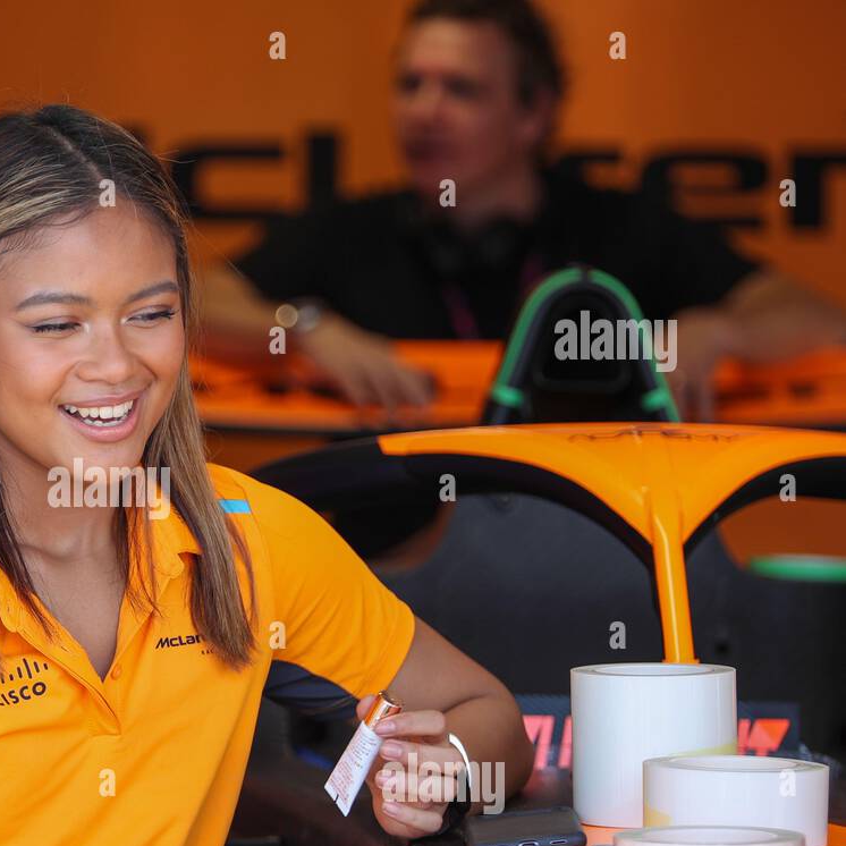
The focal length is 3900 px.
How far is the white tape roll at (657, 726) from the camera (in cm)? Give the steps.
Opposite edges: (571, 745), (737, 745)
Actual size ≈ 10.9 cm
Size in pixels = 737 - 571 = 166 px
Distance from the camera = focal length · actual size / size in pixels = 3900 · 10.9 / 166 = 256.1 cm
